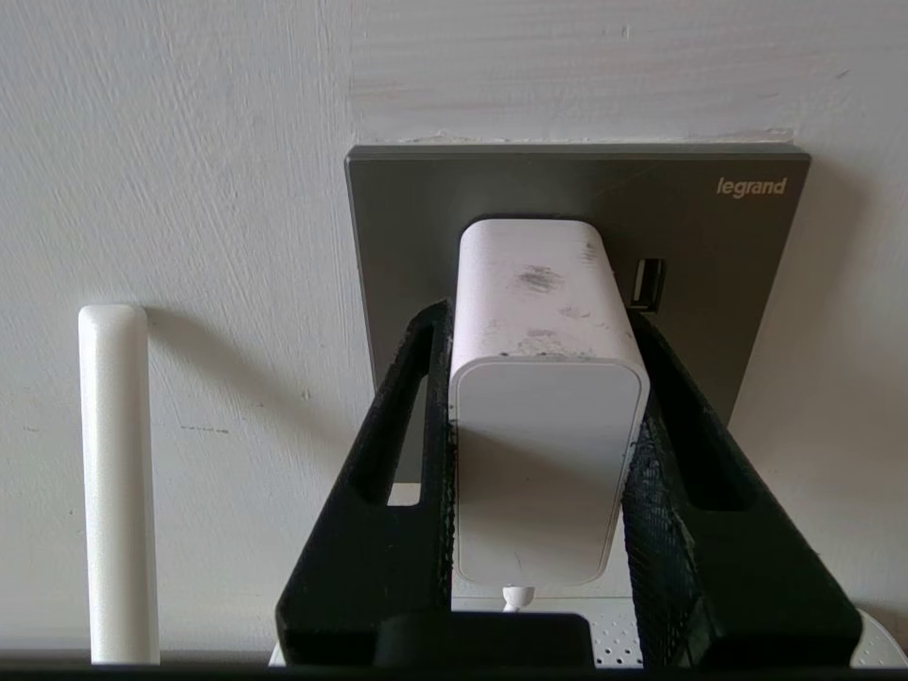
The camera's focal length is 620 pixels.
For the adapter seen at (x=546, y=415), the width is 0.030 m.
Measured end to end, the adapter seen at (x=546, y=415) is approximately 0.071 m.
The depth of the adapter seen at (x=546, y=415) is 0.094 m.
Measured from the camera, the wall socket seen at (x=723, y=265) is 0.127 m away.
